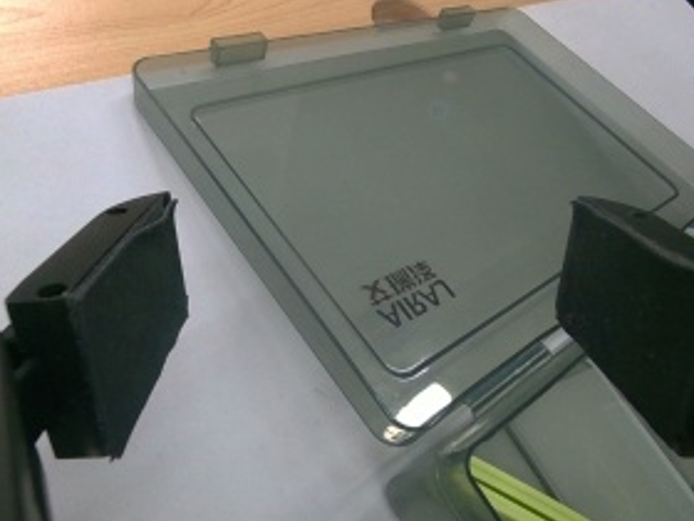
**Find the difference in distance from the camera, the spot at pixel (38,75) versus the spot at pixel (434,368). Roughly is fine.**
4 cm

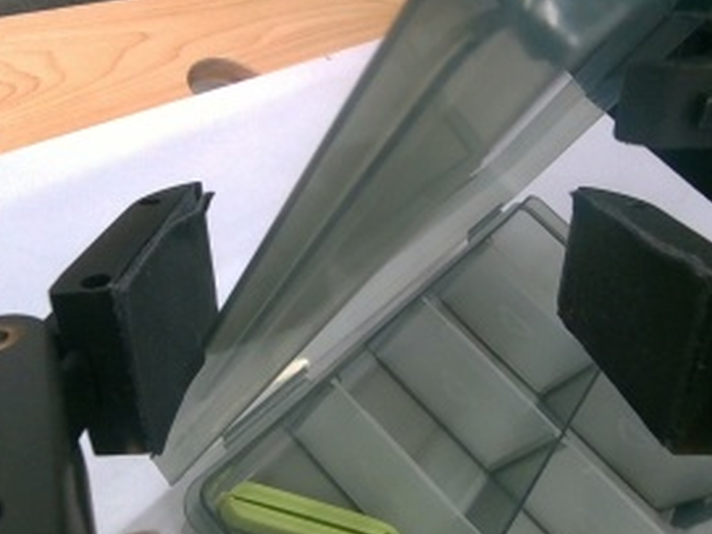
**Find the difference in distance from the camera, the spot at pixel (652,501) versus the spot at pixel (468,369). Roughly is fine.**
3 cm

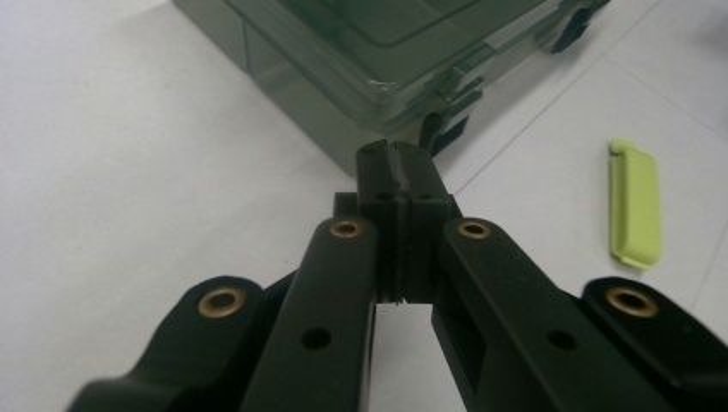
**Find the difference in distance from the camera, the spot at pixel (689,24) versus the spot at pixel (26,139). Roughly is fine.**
13 cm

